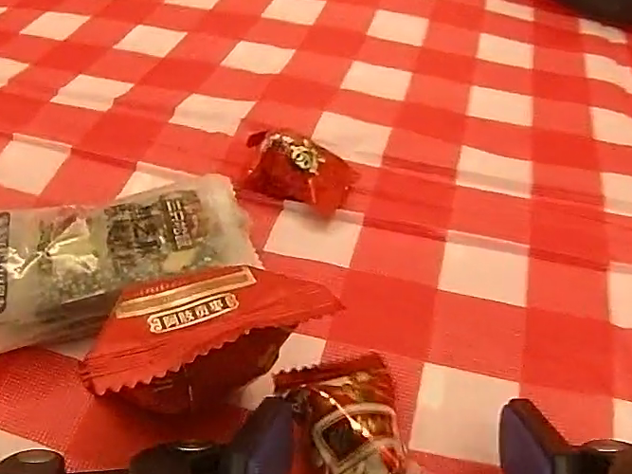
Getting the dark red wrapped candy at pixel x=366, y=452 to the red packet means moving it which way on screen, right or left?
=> Left
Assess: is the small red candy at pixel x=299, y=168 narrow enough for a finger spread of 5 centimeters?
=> Yes
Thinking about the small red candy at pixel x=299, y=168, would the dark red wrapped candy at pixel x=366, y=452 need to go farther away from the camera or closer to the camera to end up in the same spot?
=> Farther
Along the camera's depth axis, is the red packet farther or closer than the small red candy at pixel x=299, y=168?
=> Closer
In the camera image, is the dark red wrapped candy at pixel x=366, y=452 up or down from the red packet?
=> Down
